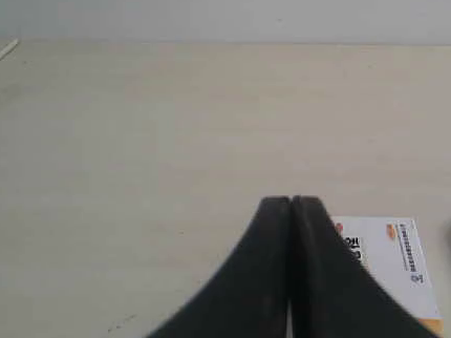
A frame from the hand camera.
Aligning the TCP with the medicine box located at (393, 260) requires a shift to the right.
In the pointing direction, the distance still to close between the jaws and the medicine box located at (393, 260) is 195 millimetres.
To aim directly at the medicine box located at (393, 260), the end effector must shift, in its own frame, down.
